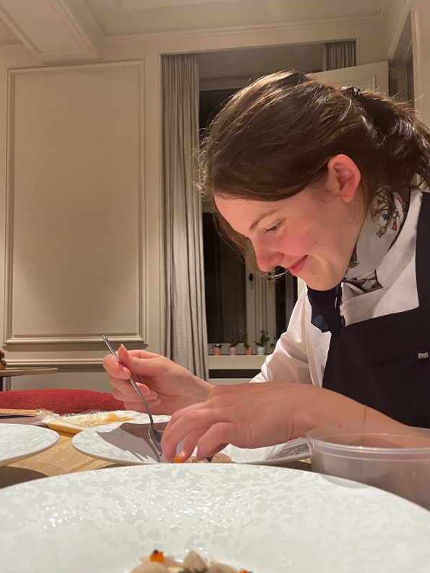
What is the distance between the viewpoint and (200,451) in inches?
22.0

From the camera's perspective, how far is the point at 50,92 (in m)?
4.02

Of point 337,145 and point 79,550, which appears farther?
point 337,145

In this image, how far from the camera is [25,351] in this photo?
3.94 meters

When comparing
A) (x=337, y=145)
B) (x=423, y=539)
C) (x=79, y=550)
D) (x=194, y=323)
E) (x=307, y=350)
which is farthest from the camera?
(x=194, y=323)

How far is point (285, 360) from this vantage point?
123cm

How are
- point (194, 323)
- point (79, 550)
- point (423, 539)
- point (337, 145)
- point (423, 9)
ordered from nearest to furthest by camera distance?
1. point (423, 539)
2. point (79, 550)
3. point (337, 145)
4. point (423, 9)
5. point (194, 323)

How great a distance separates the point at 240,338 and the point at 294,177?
3553mm

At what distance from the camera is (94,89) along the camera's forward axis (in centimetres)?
397

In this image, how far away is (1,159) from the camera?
4035 mm

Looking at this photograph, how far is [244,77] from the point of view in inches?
169

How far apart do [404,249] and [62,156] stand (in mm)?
3596

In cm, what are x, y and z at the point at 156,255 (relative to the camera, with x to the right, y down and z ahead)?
(-45, -24, 383)

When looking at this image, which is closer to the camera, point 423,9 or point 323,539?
point 323,539

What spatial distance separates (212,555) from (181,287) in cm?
344

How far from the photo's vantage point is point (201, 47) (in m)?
3.83

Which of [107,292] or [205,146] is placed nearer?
[205,146]

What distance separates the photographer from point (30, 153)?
4.02 m

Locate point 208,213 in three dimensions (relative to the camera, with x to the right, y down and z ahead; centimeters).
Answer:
(-6, -64, 437)

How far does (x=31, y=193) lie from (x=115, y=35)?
4.61 feet

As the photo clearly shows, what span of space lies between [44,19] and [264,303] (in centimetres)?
271

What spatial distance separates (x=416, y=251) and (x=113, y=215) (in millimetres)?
3294

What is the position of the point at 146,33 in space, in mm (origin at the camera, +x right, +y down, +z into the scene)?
(-531, -1964, 3883)
